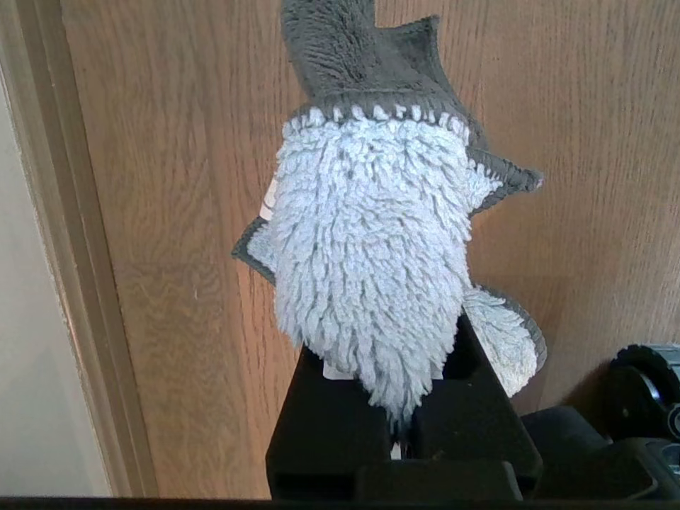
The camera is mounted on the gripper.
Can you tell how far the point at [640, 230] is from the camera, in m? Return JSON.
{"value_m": 0.474}

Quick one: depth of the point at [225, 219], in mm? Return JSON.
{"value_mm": 473}

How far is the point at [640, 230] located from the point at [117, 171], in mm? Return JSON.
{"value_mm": 528}

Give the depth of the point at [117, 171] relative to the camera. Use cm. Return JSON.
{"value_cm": 45.2}

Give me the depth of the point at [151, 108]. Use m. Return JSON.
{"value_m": 0.428}

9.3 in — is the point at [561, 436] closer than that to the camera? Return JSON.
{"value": false}

